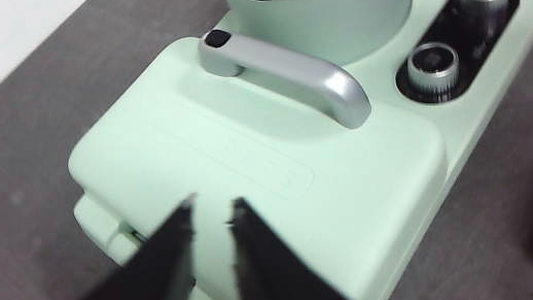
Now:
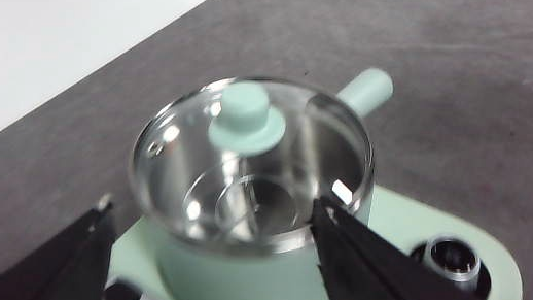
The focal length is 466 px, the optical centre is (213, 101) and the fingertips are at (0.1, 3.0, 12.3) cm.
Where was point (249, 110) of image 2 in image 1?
out of view
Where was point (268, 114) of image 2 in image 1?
out of view
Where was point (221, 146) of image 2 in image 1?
out of view
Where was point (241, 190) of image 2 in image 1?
out of view
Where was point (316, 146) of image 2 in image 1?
out of view
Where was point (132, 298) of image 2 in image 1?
[225, 36]
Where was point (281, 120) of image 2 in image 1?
out of view
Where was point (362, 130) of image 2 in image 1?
out of view
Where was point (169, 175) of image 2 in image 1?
out of view
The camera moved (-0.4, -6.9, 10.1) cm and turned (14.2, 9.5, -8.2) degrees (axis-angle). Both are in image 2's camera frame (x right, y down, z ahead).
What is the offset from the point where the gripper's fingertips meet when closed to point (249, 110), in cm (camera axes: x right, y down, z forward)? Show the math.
In image 1: out of view, so can't triangulate
Depth by eye ~ 28.1 cm
Right of the camera = (x - centre x) * depth / focal length = (249 - 213) * 28.1 / 466 = 2.2 cm
Down from the camera = (y - centre y) * depth / focal length = (110 - 101) * 28.1 / 466 = 0.5 cm
From the fingertips = (right, down, depth) - fingertips = (2.2, 0.5, 28.1) - (0.1, 3.0, 12.3) = (2.1, -2.5, 15.8) cm
Would the fingertips close on that exact spot? no
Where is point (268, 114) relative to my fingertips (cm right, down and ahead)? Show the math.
In image 1: out of view, so can't triangulate
Depth by eye ~ 28.9 cm
Right of the camera = (x - centre x) * depth / focal length = (268 - 213) * 28.9 / 466 = 3.4 cm
Down from the camera = (y - centre y) * depth / focal length = (114 - 101) * 28.9 / 466 = 0.8 cm
From the fingertips = (right, down, depth) - fingertips = (3.4, 0.8, 28.9) - (0.1, 3.0, 12.3) = (3.3, -2.2, 16.6) cm
Would the fingertips close on that exact spot? no
